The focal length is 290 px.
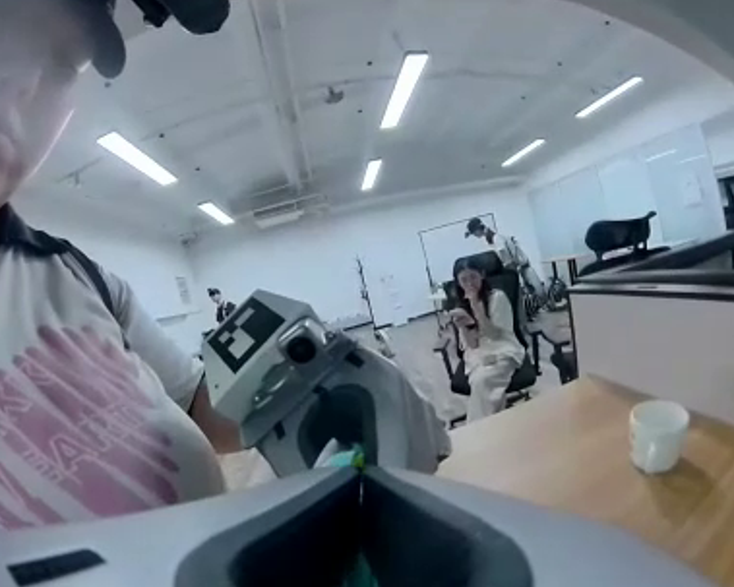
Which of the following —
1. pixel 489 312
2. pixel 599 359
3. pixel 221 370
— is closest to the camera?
pixel 221 370

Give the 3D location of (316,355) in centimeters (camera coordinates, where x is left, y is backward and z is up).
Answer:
(3.2, -18.1, -3.9)

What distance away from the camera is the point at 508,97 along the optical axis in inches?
155.82

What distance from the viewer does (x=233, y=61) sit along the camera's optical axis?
8.149 feet

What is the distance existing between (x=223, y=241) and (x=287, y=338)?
6458 millimetres

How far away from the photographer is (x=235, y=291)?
5578mm

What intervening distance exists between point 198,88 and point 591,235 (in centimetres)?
385.9

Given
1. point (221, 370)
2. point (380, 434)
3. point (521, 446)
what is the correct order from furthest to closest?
point (521, 446) > point (221, 370) > point (380, 434)

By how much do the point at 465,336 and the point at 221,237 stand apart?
18.632ft

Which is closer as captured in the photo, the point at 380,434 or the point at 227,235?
the point at 380,434

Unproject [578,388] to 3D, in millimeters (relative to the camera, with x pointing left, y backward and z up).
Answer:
(-568, -660, -244)

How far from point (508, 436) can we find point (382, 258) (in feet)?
17.047

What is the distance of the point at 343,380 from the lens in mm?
173

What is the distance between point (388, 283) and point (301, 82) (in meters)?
3.609

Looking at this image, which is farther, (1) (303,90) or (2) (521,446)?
(1) (303,90)

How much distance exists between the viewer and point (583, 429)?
0.497m

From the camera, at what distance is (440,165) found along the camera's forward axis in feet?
18.726

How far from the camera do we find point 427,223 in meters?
5.799

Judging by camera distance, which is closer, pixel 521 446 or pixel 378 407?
pixel 378 407

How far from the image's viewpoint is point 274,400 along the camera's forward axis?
0.177 metres

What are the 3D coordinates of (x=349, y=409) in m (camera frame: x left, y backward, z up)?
(0.010, -0.164, -0.069)

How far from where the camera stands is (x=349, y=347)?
0.190 meters

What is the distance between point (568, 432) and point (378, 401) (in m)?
0.596
